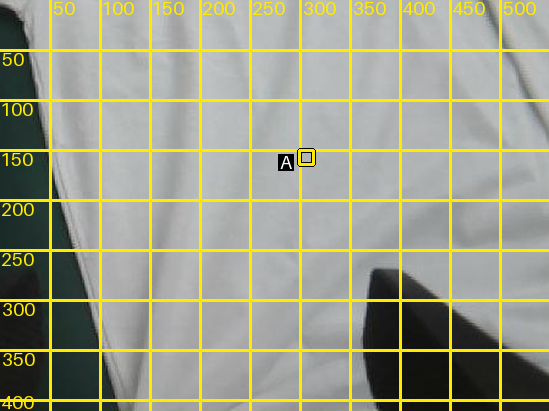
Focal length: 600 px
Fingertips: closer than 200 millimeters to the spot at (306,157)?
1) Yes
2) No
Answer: 2
